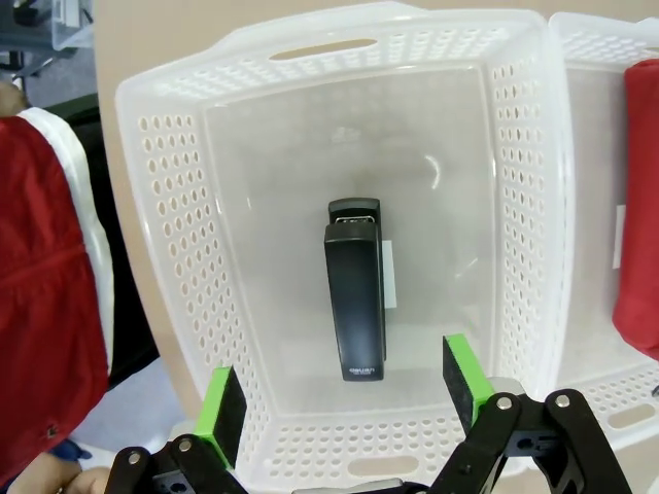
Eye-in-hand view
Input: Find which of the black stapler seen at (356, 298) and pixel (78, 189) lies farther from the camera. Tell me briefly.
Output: Pixel (78, 189) sits farther back.
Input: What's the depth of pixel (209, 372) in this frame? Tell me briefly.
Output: It's about 22.1 centimeters away.
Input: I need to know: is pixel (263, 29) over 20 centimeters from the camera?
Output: no
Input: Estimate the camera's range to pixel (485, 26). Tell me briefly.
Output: Looks like 13.7 centimeters.
